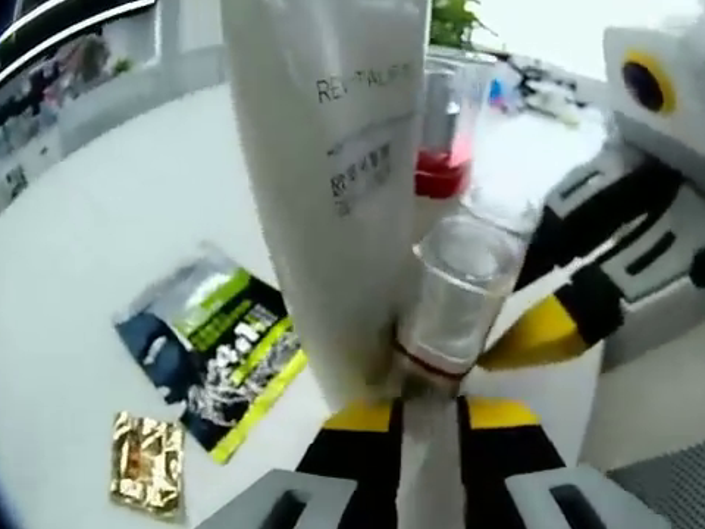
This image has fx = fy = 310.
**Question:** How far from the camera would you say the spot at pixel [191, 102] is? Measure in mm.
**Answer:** I'd estimate 716 millimeters.

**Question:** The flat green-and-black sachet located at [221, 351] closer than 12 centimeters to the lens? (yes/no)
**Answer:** no

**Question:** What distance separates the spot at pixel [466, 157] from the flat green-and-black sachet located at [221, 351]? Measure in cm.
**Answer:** approx 18.0 centimeters

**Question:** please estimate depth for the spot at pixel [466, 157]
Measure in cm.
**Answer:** 10.0 centimeters, roughly.

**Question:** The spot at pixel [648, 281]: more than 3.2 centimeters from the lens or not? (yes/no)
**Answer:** yes

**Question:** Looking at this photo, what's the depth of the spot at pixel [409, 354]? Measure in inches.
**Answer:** The depth is 3.8 inches.

